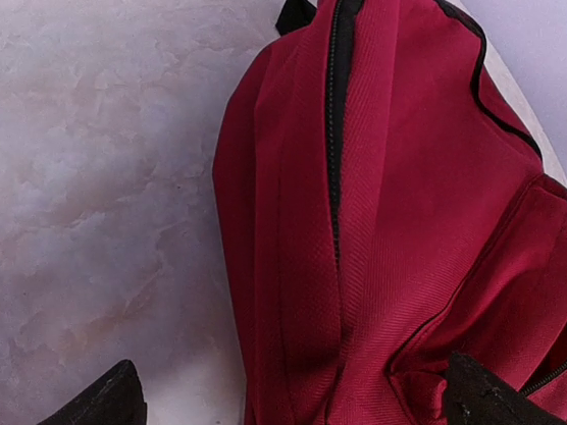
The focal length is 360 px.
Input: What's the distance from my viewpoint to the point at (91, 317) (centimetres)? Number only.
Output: 13.3
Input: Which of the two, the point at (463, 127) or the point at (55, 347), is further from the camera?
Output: point at (463, 127)
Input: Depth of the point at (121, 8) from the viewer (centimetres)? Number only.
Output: 18.2
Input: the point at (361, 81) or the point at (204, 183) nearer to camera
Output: point at (361, 81)
